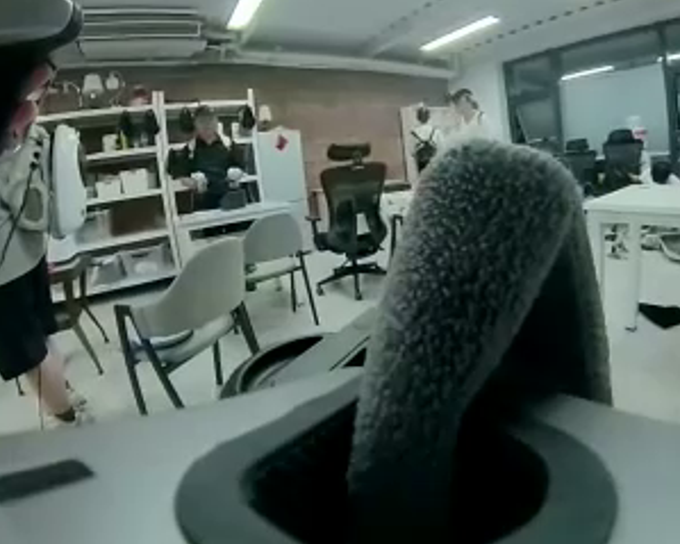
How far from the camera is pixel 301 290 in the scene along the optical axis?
3000 mm

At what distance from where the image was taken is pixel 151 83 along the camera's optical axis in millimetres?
3566

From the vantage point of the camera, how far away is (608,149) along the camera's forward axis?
3.067 meters

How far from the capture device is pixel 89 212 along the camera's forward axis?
10.481ft

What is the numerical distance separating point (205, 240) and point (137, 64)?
8.550 feet

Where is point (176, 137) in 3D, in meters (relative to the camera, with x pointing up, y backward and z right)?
(1.394, -3.524, -1.849)

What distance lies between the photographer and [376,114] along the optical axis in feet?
16.011

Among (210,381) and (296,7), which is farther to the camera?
(296,7)

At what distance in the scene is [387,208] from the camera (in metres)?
2.714

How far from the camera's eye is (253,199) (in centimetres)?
392.2

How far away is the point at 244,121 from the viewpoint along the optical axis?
355.8 centimetres

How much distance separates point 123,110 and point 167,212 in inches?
44.06

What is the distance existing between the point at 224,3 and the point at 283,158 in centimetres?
183.2

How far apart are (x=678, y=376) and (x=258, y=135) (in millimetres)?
4113

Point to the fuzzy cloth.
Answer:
(469, 297)

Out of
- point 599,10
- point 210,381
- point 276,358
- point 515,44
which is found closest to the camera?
point 276,358

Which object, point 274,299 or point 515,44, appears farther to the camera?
point 515,44

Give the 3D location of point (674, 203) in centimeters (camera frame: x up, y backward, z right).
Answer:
(17.9, -79.3, 109.6)
